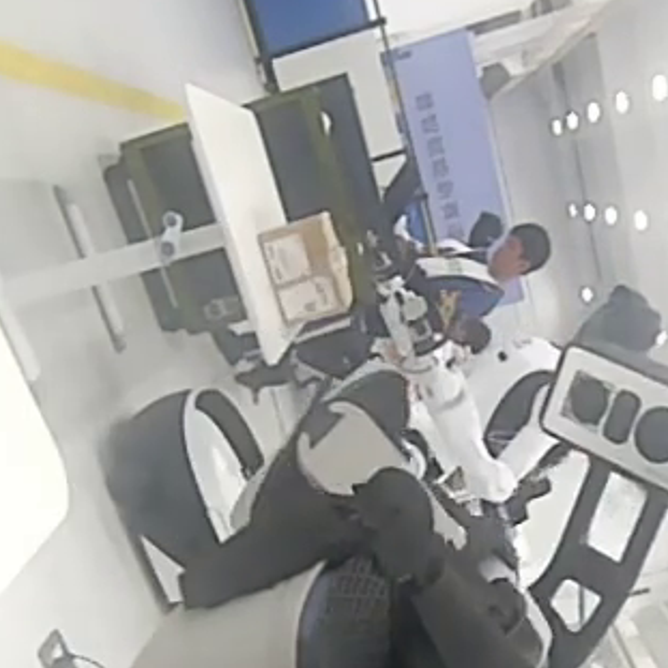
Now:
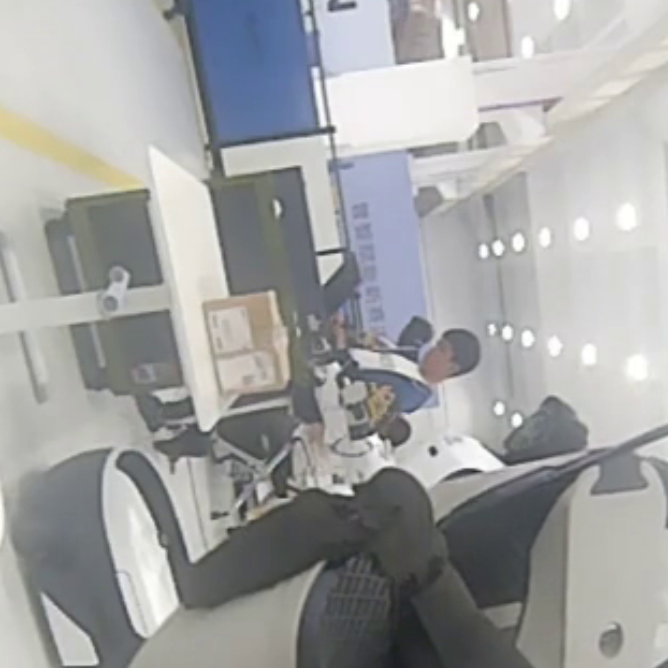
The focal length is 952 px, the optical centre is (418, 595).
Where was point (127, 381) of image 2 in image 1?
[201, 318]
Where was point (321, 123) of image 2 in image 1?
[370, 15]
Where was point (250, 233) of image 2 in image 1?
[300, 152]
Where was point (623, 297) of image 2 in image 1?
out of view
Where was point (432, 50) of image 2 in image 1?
out of view
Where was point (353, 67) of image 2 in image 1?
out of view
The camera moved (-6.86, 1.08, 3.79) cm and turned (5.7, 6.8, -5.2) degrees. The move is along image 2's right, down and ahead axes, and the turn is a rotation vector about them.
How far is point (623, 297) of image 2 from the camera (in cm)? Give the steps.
Match in image 1: out of view, so can't triangulate
Depth ≈ 661.4 cm
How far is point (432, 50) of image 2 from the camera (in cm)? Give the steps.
Match in image 1: out of view, so can't triangulate
Depth ≈ 617.9 cm
